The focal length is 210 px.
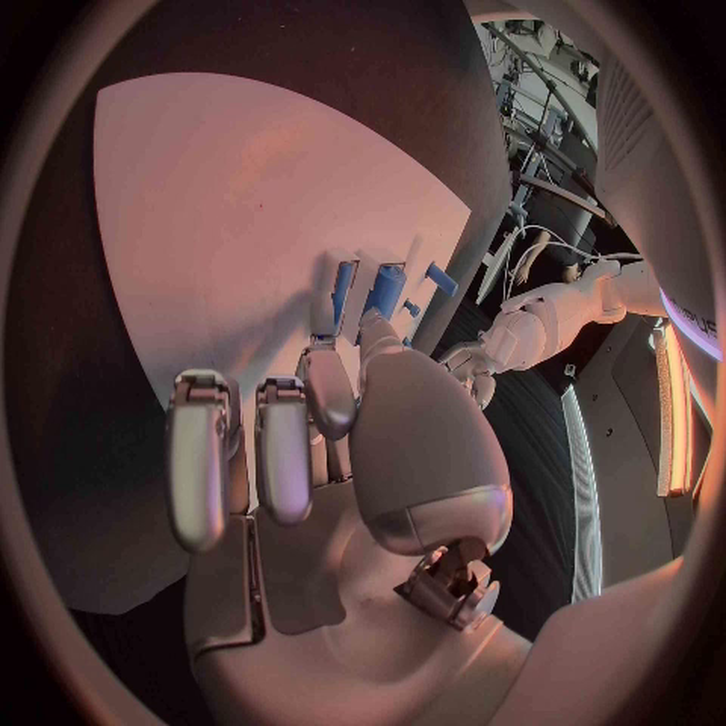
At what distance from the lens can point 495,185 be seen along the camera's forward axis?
293 mm

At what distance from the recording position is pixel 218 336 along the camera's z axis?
9.6 cm

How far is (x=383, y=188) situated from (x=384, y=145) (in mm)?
25

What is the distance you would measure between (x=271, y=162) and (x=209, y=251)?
1.63 inches

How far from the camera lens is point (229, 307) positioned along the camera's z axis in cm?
9.3

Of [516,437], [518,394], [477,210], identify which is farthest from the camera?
[518,394]

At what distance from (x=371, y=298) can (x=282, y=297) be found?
0.068 meters

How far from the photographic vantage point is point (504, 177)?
12.19 inches

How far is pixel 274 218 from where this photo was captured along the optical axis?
3.35 inches

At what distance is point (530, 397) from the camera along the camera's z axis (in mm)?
1721

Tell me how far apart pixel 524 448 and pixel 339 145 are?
1834 mm

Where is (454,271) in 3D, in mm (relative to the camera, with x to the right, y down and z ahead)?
(200, -152, 381)

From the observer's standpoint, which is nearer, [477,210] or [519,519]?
[477,210]

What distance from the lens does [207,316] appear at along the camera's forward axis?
0.085 metres

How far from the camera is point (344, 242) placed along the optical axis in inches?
5.02

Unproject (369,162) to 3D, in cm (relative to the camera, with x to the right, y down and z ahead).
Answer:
(0.7, -9.9, 10.3)

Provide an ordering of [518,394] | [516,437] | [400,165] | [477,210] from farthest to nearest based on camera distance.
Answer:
1. [518,394]
2. [516,437]
3. [477,210]
4. [400,165]

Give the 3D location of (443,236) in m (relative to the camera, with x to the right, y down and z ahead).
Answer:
(0.114, -0.134, 0.238)

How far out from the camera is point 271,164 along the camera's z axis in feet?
0.225

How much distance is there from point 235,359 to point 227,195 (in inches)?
2.99

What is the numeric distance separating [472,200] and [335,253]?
0.904ft

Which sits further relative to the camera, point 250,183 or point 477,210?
point 477,210

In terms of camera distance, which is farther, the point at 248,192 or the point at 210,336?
the point at 210,336
